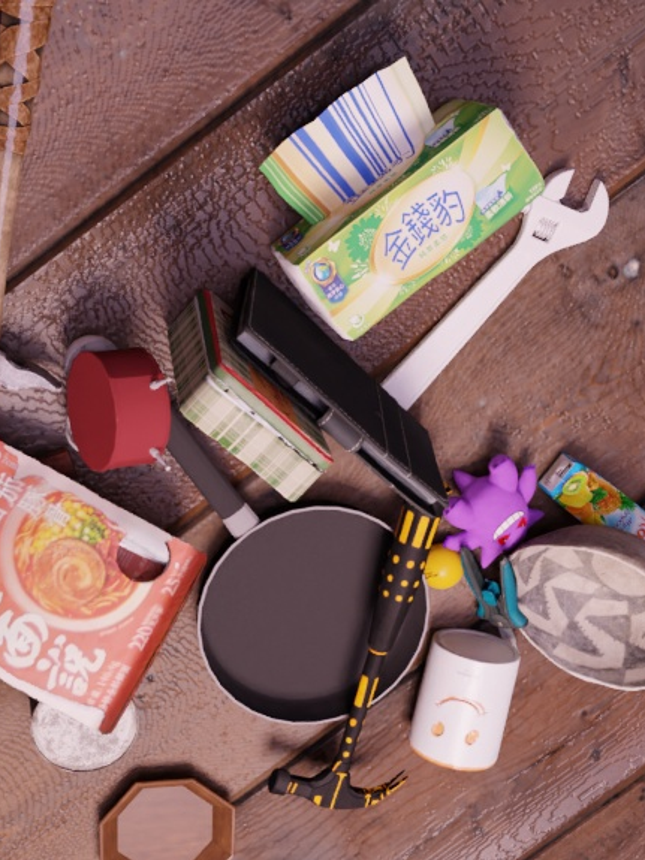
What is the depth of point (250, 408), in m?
1.008
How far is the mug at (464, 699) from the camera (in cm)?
123.4
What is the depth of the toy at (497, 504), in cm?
118.9
